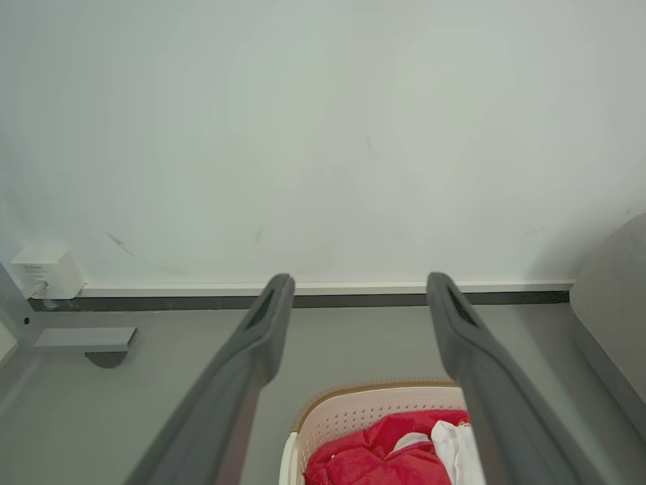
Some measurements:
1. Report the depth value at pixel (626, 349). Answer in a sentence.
I'd estimate 46.5 centimetres.
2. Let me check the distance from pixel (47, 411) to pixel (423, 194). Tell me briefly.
Roughly 75.2 centimetres.
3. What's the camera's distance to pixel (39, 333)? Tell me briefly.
Roughly 59.3 centimetres.
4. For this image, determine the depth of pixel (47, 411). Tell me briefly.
55.7 centimetres from the camera.
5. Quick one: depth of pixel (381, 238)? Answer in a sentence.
Pixel (381, 238) sits about 65.7 centimetres away.
